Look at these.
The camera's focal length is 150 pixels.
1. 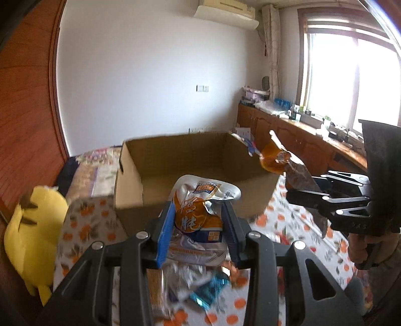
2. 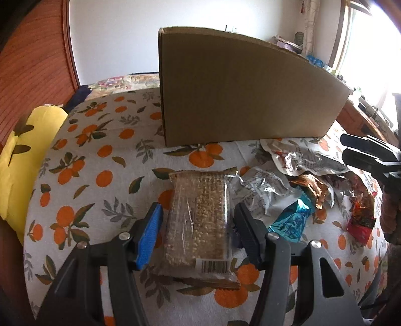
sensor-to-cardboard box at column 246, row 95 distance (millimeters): 134
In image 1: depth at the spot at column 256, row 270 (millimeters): 53
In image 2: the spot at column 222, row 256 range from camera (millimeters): 85
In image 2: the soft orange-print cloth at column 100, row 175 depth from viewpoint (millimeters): 141
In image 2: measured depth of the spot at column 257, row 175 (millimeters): 144
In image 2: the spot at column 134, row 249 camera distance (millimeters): 67
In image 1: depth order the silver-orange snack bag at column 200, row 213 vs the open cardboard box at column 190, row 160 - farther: open cardboard box
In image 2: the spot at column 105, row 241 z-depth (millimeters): 102
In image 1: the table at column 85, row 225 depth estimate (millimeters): 263
